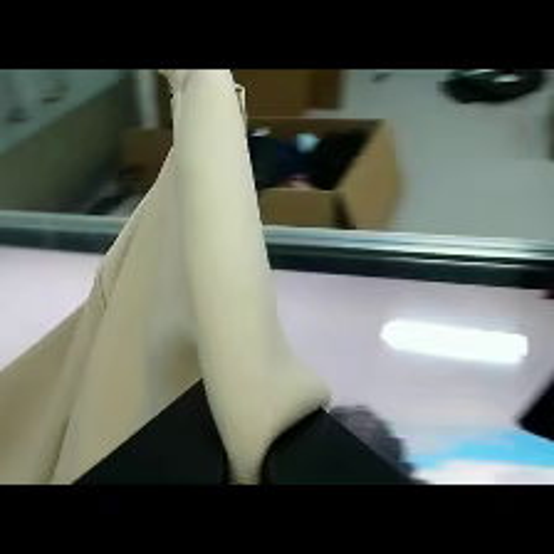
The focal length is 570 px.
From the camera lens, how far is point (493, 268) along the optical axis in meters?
0.593

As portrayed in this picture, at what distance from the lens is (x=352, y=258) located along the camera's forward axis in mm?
652

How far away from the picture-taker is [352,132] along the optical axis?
971mm

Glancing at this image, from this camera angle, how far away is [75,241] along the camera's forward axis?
0.707 meters

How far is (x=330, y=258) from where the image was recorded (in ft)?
2.166

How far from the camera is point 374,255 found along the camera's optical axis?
644mm

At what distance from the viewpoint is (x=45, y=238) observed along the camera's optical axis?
72.0cm

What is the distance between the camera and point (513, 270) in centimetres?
58.7

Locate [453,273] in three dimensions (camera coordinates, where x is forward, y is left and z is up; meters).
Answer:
(0.605, -0.227, 0.036)

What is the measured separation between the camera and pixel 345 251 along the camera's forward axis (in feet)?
2.152
